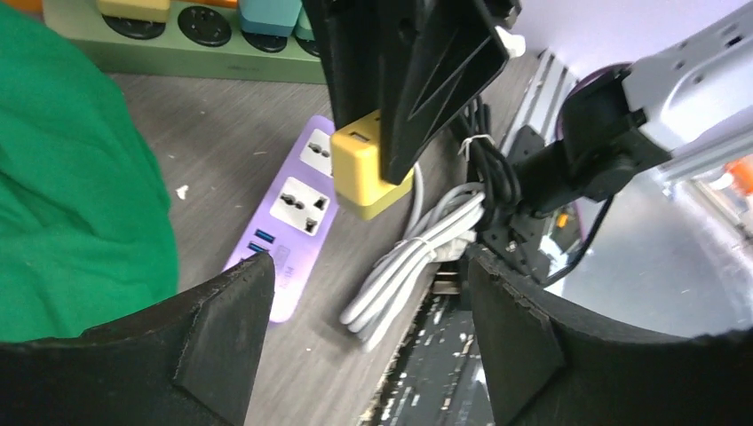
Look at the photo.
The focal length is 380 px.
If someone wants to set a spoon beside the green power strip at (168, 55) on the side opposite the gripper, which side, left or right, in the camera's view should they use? left
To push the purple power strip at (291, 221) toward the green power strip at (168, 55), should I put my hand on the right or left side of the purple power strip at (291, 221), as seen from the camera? right
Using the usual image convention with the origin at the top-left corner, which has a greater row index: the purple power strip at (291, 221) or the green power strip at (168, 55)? the purple power strip
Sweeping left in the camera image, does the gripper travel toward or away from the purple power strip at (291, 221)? toward
